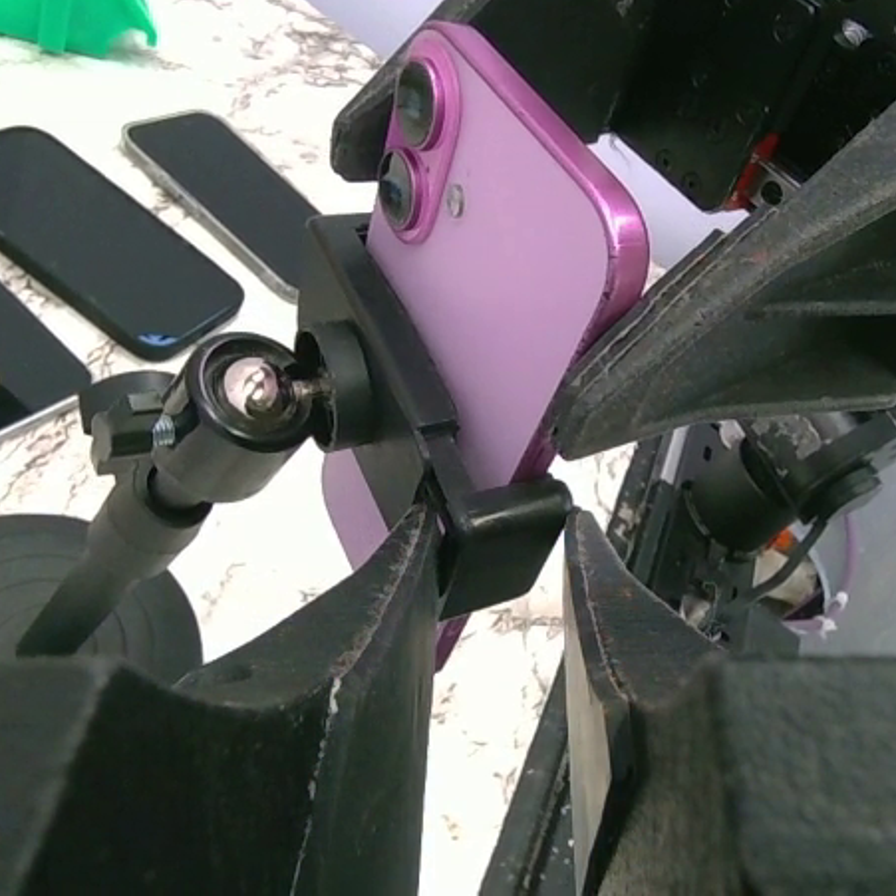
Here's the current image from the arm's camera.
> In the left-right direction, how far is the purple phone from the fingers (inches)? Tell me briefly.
0.1 inches to the right, roughly.
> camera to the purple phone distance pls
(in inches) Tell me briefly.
Estimated at 5.0 inches.
